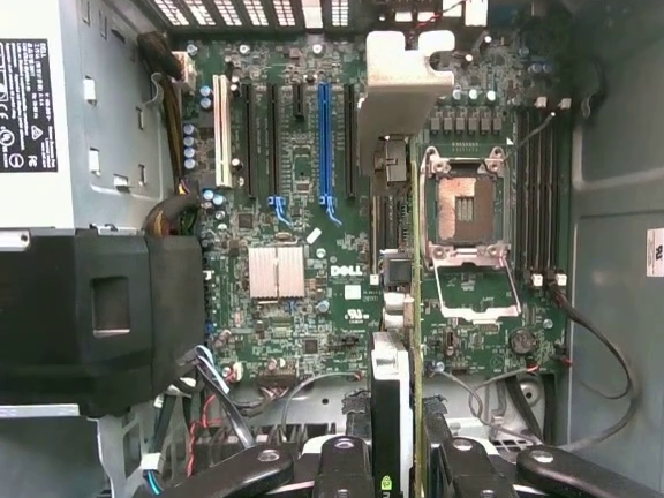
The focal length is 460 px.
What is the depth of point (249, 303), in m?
0.38
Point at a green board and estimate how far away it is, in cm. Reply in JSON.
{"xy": [288, 325], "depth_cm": 38.2}
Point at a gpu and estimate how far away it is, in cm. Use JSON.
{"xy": [389, 407], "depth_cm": 12.7}
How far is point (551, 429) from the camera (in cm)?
41.6
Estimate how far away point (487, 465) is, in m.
0.10
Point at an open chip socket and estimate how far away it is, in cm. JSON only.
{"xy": [468, 211], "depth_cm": 38.1}
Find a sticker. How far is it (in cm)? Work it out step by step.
Position in the image: (22, 107)
Edges: (28, 39), (28, 172)
Apparent span = 172 − 39 = 133 px
Actual span ≈ 6.4 cm
Distance = focal length × actual span / apparent span = 460 × 6.4 / 133 = 22.1 cm
